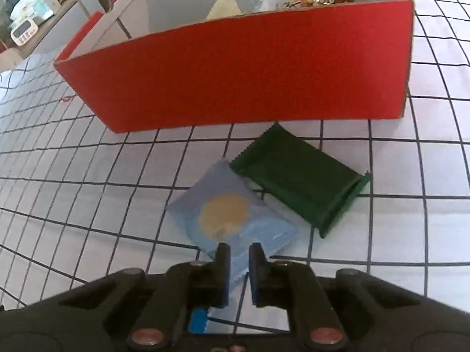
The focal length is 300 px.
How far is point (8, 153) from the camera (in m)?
0.386
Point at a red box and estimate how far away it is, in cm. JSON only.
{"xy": [334, 61], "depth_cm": 17.4}
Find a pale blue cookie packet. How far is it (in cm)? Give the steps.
Location: (219, 209)
Endpoints: (202, 250), (258, 197)
Apparent size = √((258 − 202)² + (250 − 197)²) = 77 px
Physical size ≈ 5.3 cm
Depth = focal length × physical size ÷ apparent size = 300 × 5.3 ÷ 77 = 20.6 cm
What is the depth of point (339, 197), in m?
0.186
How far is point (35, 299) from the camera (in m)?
0.228
